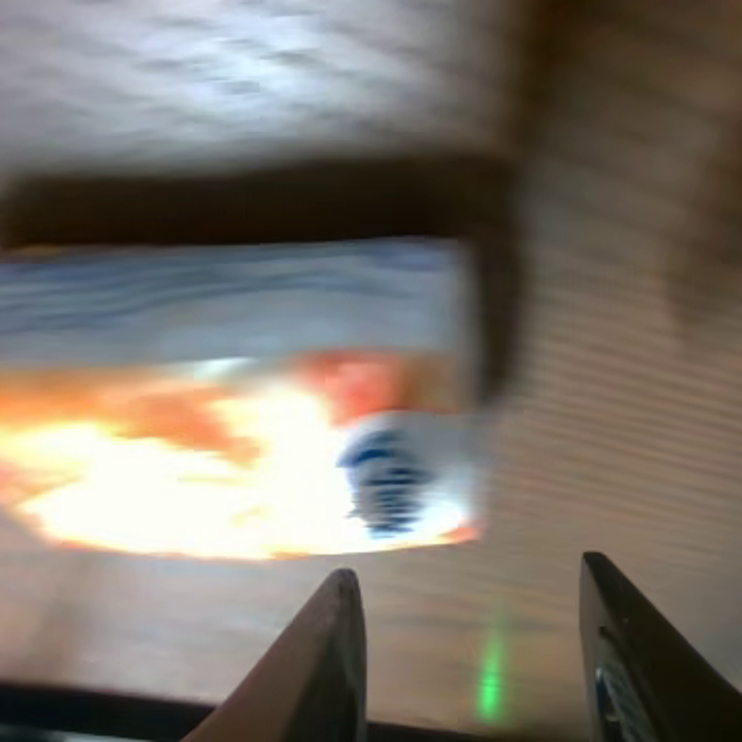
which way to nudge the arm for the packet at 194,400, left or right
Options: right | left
left
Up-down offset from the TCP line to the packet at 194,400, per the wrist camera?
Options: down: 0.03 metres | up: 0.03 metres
up: 0.03 metres
